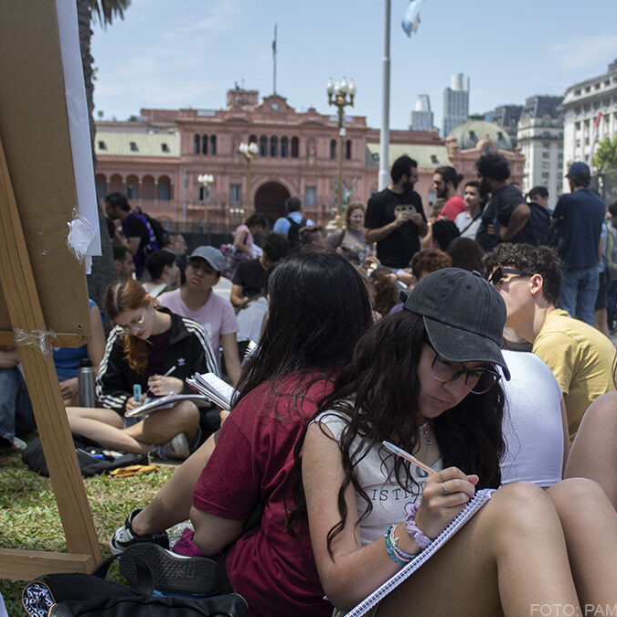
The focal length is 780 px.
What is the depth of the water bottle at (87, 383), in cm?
542.2
